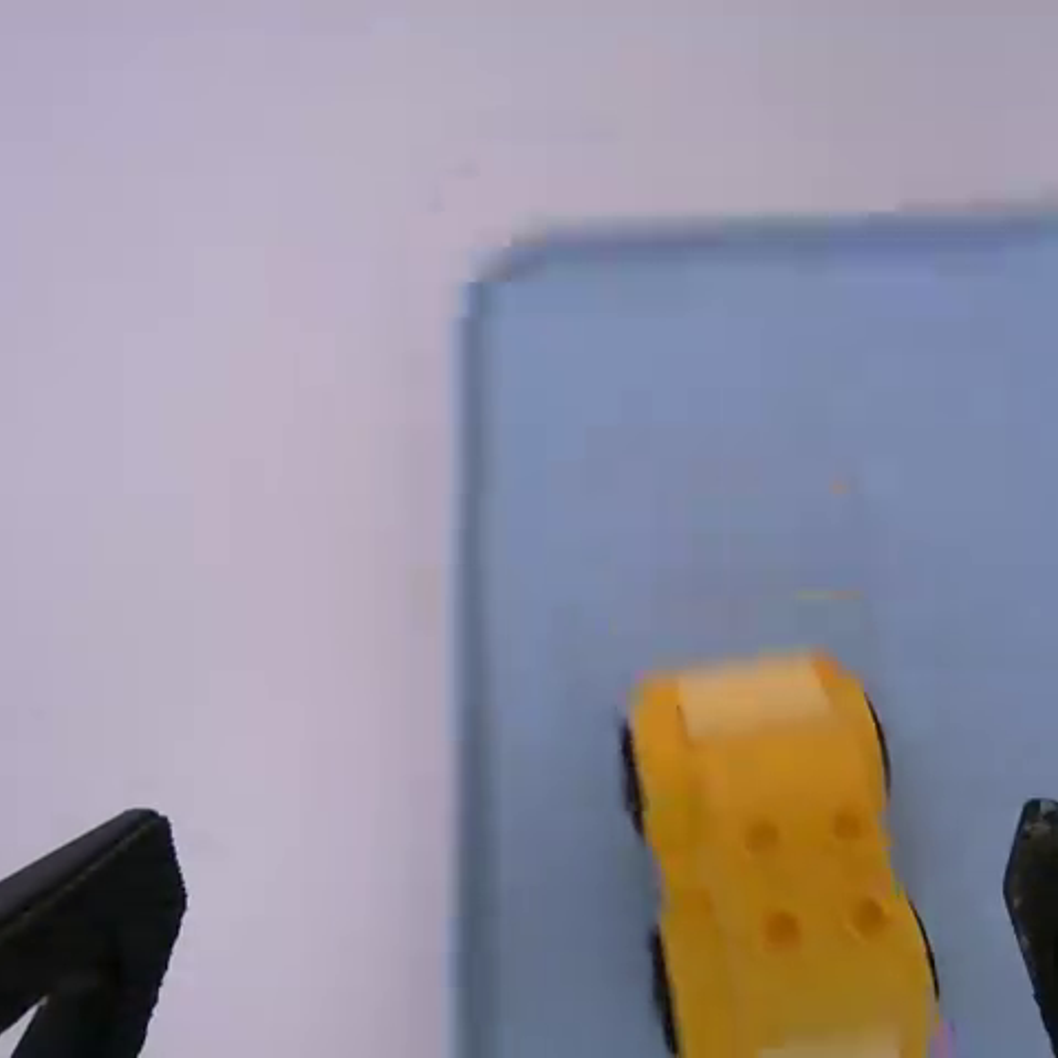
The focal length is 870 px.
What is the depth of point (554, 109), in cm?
29.7
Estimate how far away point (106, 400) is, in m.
0.27
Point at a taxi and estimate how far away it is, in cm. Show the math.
Position in the image: (776, 862)
Edge pixels: (659, 885), (886, 850)
Size in the image = sqrt((886 - 659)^2 + (885 - 850)^2) = 230 px
Real size: about 4.6 cm
Depth = focal length * real size / size in the image = 870 * 4.6 / 230 = 17.4 cm
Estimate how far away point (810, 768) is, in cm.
17.2
